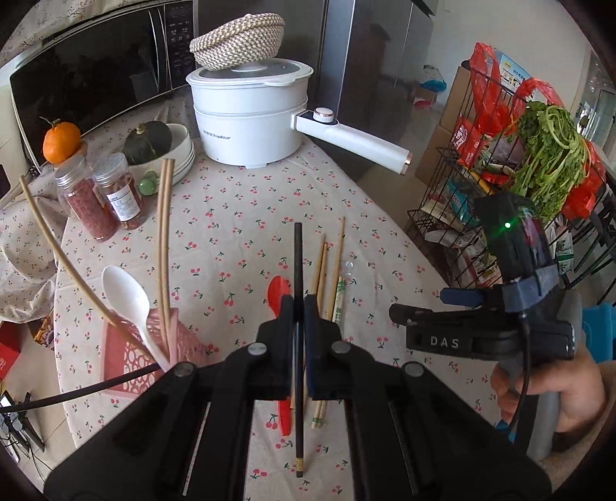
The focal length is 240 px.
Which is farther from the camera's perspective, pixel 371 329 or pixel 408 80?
pixel 408 80

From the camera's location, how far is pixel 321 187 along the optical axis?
40.9cm

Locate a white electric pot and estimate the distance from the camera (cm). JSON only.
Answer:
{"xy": [250, 116], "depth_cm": 33.2}

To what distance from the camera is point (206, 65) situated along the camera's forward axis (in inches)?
12.17

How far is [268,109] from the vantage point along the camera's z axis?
33.0 centimetres

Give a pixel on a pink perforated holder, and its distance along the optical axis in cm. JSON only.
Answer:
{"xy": [127, 355], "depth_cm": 15.8}

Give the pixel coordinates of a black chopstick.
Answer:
(297, 258)

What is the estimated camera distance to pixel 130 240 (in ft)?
1.01

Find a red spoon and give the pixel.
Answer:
(278, 293)

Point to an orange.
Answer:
(61, 143)

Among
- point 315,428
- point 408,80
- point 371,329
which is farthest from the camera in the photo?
point 408,80

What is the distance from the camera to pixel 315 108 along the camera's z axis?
52.5 centimetres

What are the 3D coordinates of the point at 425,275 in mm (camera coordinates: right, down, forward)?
(185, 48, 307)

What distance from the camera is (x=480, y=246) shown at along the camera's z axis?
0.34 meters

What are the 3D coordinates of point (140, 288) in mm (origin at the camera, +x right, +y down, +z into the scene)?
(-114, 33, 142)

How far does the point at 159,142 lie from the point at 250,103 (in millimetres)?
174

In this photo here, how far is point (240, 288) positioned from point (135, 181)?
0.775 feet

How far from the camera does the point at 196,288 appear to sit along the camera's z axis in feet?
0.91

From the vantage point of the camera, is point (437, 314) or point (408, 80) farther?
point (408, 80)

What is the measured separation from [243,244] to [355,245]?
0.16 meters

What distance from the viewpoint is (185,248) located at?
311 millimetres

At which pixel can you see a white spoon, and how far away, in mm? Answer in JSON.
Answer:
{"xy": [125, 297], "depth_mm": 140}

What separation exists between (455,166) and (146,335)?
1.642ft
